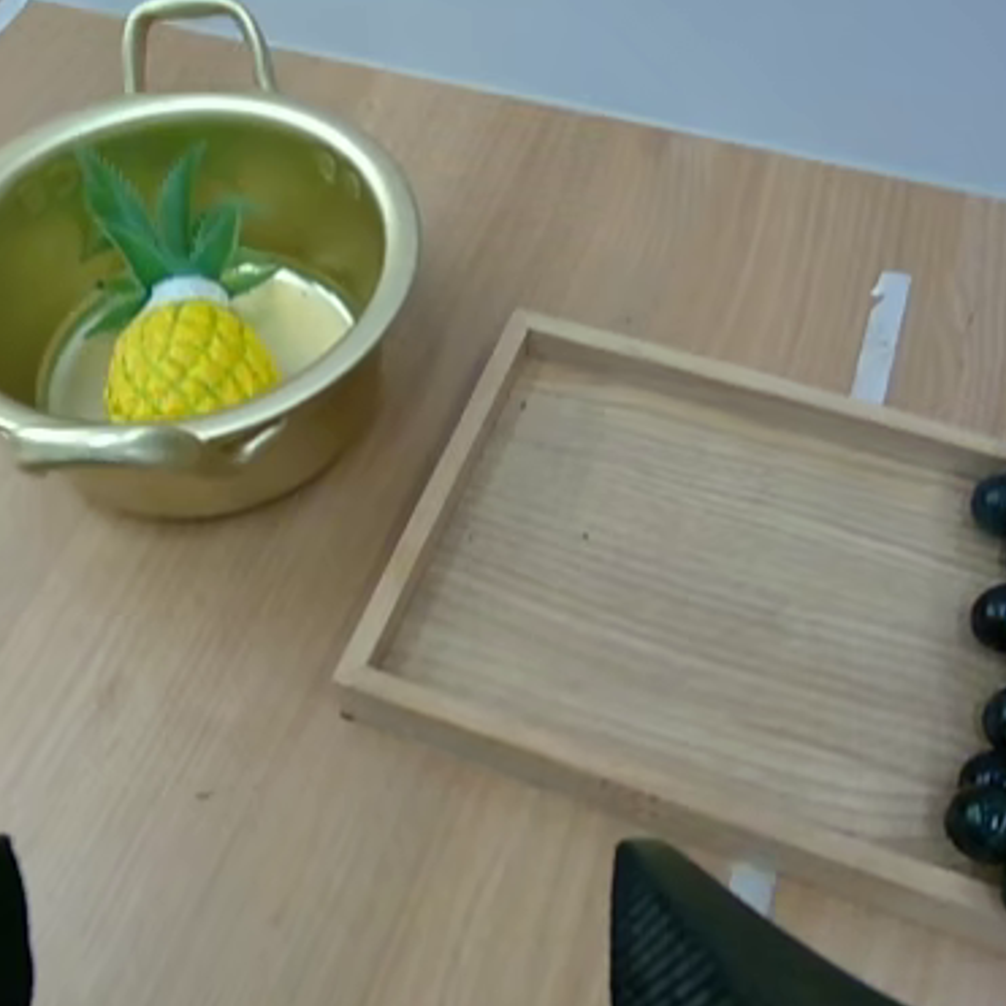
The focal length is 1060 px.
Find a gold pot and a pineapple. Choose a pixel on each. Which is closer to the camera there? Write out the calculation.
Gold pot: pixel (4, 264), depth ≈ 36.9 cm
Pineapple: pixel (191, 356), depth ≈ 33.4 cm
Comparison: 33.4 < 36.9
Closer to the camera: pineapple
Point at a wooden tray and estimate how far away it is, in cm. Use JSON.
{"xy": [679, 587], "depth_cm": 33.8}
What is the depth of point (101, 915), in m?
0.302
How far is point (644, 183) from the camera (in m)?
0.444
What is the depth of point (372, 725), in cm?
32.7
